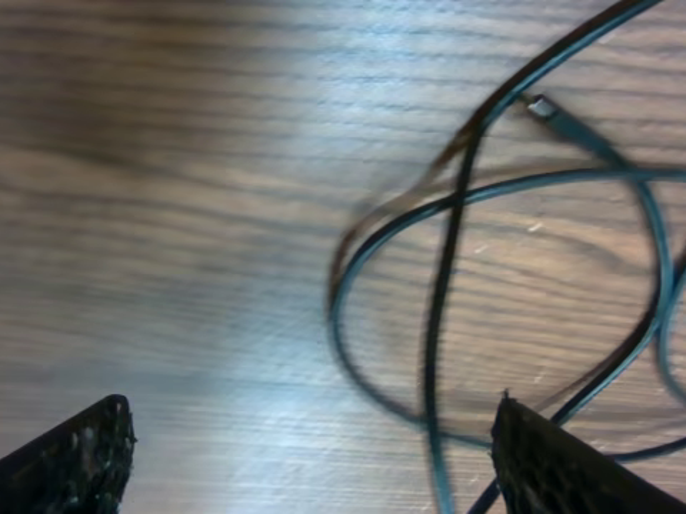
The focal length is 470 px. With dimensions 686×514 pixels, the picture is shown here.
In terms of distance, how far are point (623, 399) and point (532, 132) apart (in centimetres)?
12.7

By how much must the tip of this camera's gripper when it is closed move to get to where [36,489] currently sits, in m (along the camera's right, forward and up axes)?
(-0.036, -0.034, 0.002)

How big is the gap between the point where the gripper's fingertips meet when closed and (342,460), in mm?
103

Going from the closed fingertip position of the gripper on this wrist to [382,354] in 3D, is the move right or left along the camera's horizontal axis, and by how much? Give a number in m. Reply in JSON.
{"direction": "right", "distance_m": 0.020}

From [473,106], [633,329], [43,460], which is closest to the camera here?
[43,460]

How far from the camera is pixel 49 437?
7.0 cm

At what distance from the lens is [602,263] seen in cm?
17.0

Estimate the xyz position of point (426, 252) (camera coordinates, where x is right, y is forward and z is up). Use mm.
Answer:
(27, 156, 2)

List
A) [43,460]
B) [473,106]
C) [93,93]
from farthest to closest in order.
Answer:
[473,106]
[93,93]
[43,460]

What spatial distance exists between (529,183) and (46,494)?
14.8cm

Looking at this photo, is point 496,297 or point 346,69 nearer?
point 346,69

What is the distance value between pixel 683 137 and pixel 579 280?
0.185ft

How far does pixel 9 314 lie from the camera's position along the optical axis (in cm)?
13.8

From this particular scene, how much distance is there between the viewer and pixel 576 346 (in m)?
0.18

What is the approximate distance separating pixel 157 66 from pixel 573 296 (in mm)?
158

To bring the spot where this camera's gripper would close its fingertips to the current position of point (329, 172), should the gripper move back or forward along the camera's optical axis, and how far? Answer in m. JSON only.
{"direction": "forward", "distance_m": 0.044}

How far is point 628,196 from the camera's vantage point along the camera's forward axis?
161mm

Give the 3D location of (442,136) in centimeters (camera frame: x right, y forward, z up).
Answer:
(3.0, 14.1, 3.6)

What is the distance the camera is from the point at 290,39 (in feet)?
0.41

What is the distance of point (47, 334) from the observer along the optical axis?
14.3 centimetres

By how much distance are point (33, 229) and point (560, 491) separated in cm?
14.3

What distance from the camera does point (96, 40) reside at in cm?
11.5

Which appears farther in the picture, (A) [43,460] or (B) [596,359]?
(B) [596,359]

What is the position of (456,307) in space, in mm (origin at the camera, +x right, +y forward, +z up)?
(40, 167, -18)

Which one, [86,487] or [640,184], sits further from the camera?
[640,184]

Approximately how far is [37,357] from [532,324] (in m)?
0.17

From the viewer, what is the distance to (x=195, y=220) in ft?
0.45
